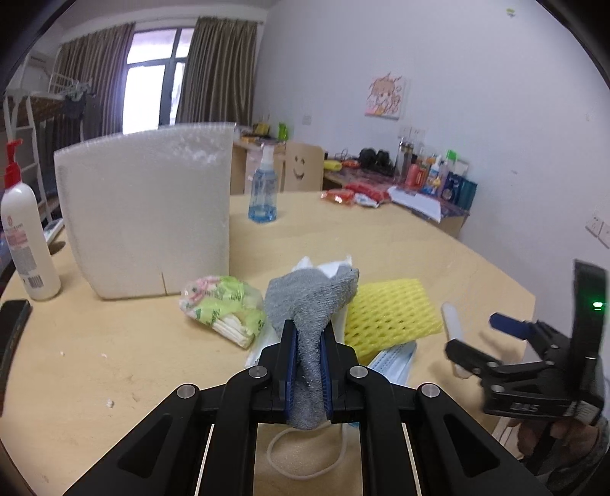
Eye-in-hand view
(1) How much distance separates the camera from pixel (488, 320), in inches? A rough figure will do. Format: JSON
Solution: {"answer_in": 10}
(2) Give the pixel coordinates of a green patterned tissue pack. Format: JSON
Solution: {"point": [221, 305]}
(3) Give a pixel on a blue spray bottle, and its distance along the optical axis in inches. Format: JSON
Solution: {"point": [263, 191], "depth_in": 15}
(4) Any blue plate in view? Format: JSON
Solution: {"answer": false}
(5) How much is the distance from pixel (363, 99) to pixel (192, 191), in inches? A rough figure will do. Format: JSON
Solution: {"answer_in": 66}
